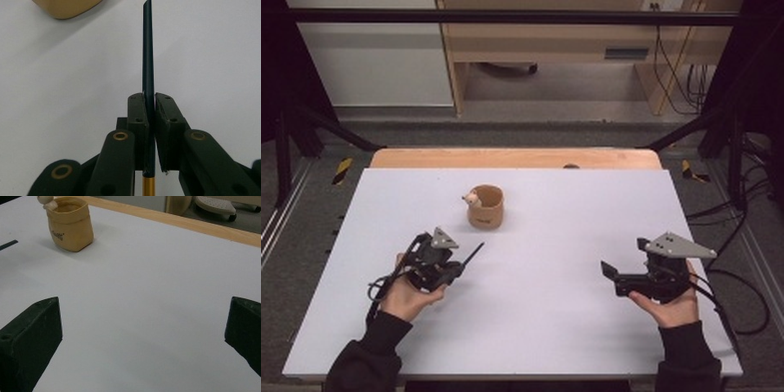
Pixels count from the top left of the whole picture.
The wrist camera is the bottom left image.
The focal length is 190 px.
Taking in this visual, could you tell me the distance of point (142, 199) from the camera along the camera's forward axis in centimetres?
149.3

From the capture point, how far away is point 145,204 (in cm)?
151.3

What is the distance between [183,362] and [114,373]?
75 millimetres

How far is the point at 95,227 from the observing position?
42.3 cm

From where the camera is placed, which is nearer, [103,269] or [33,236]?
[103,269]

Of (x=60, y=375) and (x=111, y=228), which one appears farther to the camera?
(x=111, y=228)

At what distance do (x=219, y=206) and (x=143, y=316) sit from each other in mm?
1782

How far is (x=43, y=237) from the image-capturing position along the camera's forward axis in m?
0.40

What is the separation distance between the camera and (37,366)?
0.07 metres

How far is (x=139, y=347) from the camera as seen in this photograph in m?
0.22

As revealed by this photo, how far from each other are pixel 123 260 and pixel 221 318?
0.18m

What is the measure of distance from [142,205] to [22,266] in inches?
55.39

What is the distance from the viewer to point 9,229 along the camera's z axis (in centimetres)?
43.0

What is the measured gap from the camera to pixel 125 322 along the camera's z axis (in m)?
0.24

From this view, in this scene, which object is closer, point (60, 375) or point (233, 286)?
point (60, 375)

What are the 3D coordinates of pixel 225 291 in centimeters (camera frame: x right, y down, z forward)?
(13.9, -0.4, 27.9)

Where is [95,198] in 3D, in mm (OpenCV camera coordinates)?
(-115, -309, 602)
